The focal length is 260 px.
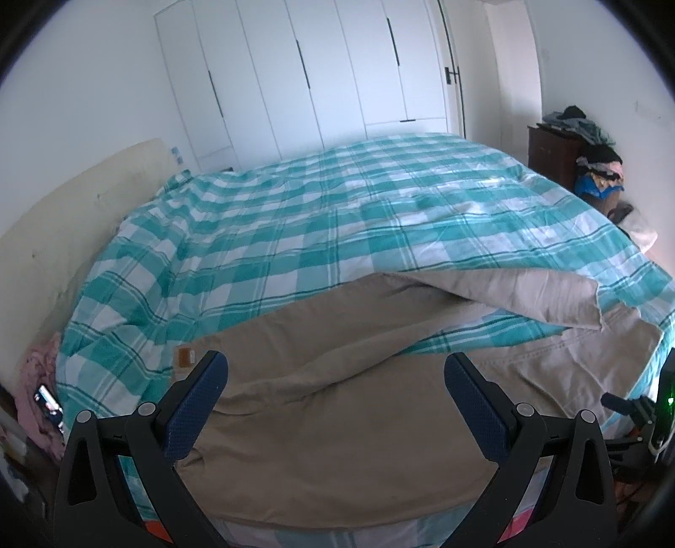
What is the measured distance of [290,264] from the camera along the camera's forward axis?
2.098 feet

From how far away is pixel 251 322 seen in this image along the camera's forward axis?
51.2 centimetres

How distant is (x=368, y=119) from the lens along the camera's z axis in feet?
6.477

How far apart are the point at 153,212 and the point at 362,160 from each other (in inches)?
37.81

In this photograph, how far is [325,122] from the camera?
1.973 meters

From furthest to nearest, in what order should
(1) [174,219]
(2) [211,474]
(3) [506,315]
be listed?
1. (1) [174,219]
2. (3) [506,315]
3. (2) [211,474]

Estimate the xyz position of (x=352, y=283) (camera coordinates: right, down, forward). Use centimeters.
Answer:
(3.9, 1.0, 53.6)

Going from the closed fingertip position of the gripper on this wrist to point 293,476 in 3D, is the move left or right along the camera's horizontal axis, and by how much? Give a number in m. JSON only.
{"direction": "left", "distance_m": 0.050}

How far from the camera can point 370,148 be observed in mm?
1333

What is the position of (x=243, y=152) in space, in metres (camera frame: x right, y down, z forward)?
(-0.822, -1.142, 2.072)

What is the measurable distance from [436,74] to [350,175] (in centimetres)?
175.8

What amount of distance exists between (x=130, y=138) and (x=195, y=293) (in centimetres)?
148.8

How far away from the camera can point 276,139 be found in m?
2.038

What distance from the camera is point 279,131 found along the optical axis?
1.994 metres

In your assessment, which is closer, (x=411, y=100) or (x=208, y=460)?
(x=208, y=460)

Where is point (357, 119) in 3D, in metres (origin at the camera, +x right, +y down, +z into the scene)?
(0.202, -1.390, 1.969)

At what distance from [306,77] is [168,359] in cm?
223.2

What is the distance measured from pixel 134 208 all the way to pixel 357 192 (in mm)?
1069

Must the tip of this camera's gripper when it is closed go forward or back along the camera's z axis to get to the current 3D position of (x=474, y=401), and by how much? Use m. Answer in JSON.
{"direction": "back", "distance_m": 0.056}

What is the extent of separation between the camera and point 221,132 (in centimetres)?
192.6

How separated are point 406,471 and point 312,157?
5.080 ft

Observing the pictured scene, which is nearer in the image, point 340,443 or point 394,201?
point 340,443

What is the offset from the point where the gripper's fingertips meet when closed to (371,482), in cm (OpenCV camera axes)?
(4.3, 20.4, 10.2)

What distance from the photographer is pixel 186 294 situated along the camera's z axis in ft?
2.124

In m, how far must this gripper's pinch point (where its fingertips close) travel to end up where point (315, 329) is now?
0.345

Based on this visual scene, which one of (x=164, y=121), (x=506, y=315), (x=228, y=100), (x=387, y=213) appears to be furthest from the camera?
(x=228, y=100)

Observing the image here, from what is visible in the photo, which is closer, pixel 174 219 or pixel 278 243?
pixel 278 243
